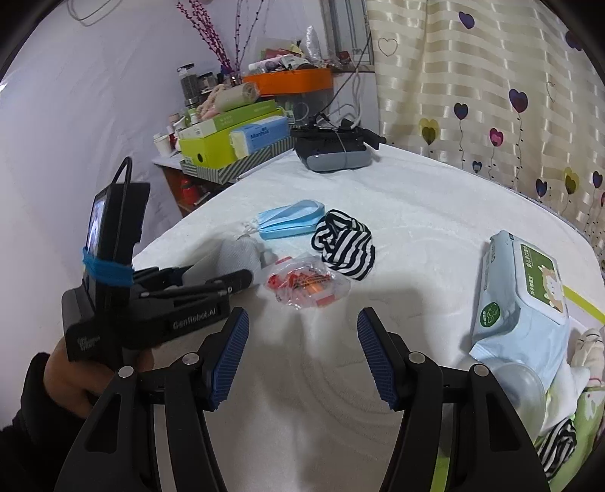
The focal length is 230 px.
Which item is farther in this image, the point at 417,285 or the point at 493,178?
the point at 493,178

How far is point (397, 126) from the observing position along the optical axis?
1.620ft

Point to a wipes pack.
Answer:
(521, 302)

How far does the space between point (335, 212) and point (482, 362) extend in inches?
7.81

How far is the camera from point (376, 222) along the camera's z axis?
0.29 metres

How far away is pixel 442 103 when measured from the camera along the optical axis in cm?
41.0

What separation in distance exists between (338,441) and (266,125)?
0.57 m

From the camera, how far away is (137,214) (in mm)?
112

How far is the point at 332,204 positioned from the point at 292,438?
0.29m

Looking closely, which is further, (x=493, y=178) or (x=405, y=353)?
(x=493, y=178)

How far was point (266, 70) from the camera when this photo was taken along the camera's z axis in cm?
56.9

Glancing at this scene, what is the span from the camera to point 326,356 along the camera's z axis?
7.08 inches

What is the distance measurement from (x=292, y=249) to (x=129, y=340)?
202mm

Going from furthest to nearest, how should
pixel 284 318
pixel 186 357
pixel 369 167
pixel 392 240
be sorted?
pixel 369 167
pixel 392 240
pixel 284 318
pixel 186 357

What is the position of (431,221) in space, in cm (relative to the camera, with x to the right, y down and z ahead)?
(17.8, -4.4, 28.1)

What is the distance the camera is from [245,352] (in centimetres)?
19.0

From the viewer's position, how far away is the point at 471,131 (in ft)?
1.36

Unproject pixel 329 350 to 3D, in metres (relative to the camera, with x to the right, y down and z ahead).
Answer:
(0.024, 0.081, 0.183)
